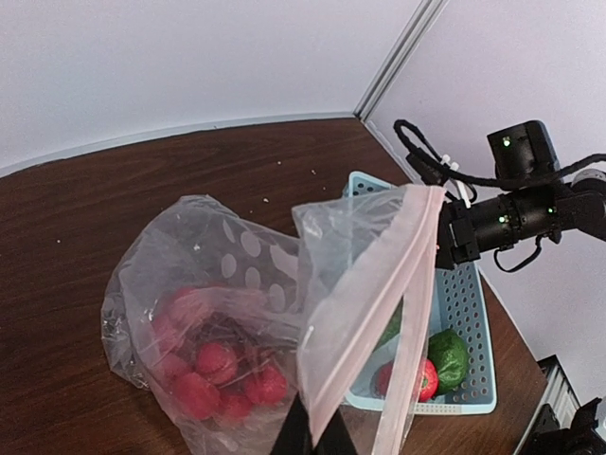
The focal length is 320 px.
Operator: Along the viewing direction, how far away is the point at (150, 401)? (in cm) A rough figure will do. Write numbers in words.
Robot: twenty-five centimetres
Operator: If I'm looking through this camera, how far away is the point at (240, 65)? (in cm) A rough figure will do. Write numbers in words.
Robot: forty-four centimetres
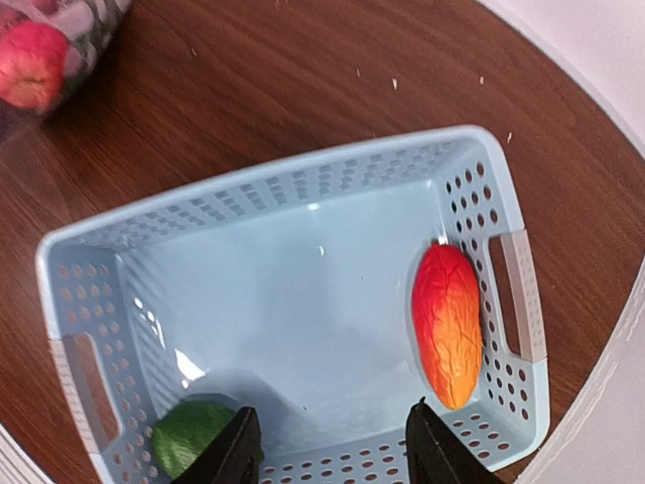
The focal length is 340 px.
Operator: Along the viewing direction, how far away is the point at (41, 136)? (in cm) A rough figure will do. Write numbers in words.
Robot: twenty-five centimetres
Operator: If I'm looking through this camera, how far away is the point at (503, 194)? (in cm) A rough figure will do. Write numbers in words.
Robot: eighteen centimetres
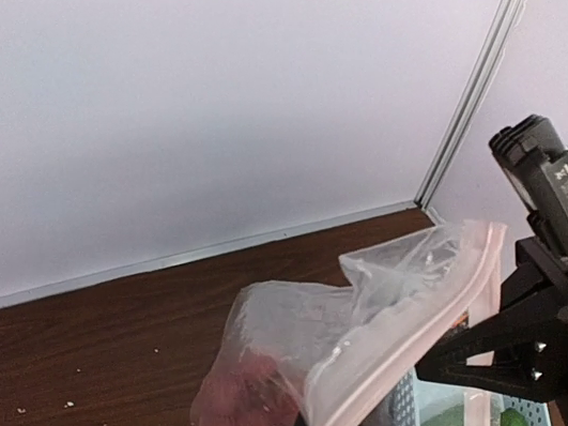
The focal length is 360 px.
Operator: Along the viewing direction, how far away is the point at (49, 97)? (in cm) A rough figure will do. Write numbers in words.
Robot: thirty-four centimetres
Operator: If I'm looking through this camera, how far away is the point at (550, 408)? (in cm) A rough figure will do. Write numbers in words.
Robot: forty-two centimetres
